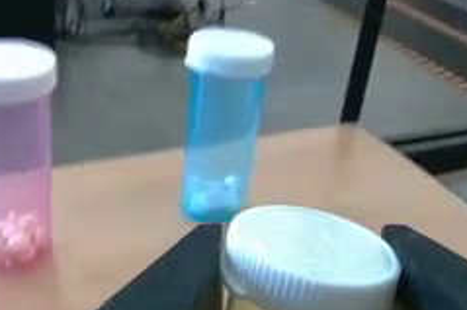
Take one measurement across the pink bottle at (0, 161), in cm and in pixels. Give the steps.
Real size ≈ 6.6 cm
Edges: (0, 39), (0, 270)
Size in pixels = 270 - 39 = 231 px
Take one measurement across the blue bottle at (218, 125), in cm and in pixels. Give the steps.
Real size ≈ 2.4 cm
Edges: (185, 120), (258, 132)
Size in pixels = sqrt((258 - 185)^2 + (132 - 120)^2) = 74 px
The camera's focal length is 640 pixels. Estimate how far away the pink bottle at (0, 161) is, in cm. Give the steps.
Distance = focal length * real size / size in pixels = 640 * 6.6 / 231 = 18.3 cm
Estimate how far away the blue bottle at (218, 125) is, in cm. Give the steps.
Distance = focal length * real size / size in pixels = 640 * 2.4 / 74 = 20.8 cm
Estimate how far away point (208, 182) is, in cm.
21.1
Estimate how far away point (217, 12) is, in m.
3.08
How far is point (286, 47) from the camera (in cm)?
276.0
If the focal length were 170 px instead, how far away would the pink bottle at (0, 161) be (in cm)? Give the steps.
Distance = focal length * real size / size in pixels = 170 * 6.6 / 231 = 4.9 cm
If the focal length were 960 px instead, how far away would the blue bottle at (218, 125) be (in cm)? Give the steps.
Distance = focal length * real size / size in pixels = 960 * 2.4 / 74 = 31.1 cm
